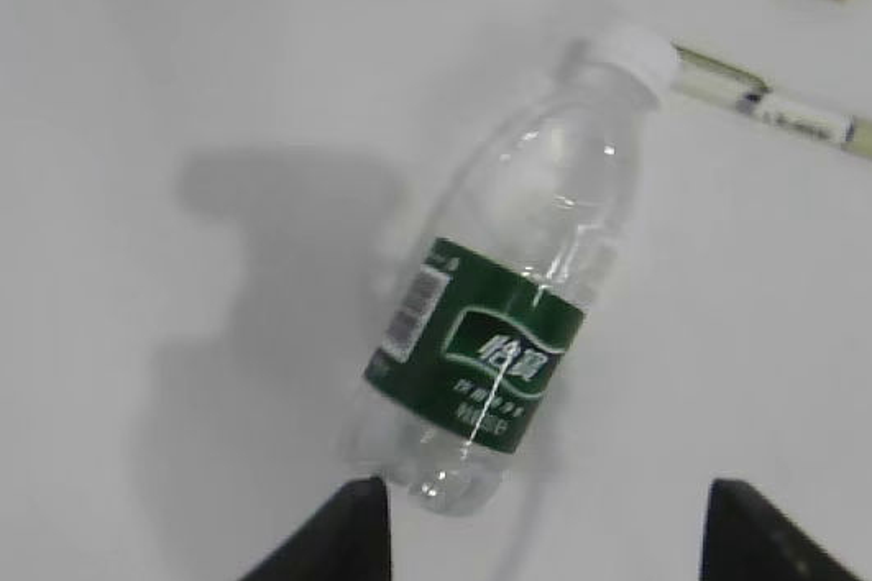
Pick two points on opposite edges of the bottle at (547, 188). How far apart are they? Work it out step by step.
Physical size ≈ 17.7 cm
Endpoints: (399, 487), (630, 24)
Apparent size = sqrt((630 - 399)^2 + (487 - 24)^2) = 517 px
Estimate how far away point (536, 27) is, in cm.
32.1
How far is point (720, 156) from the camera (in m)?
0.306
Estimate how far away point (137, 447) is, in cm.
32.4
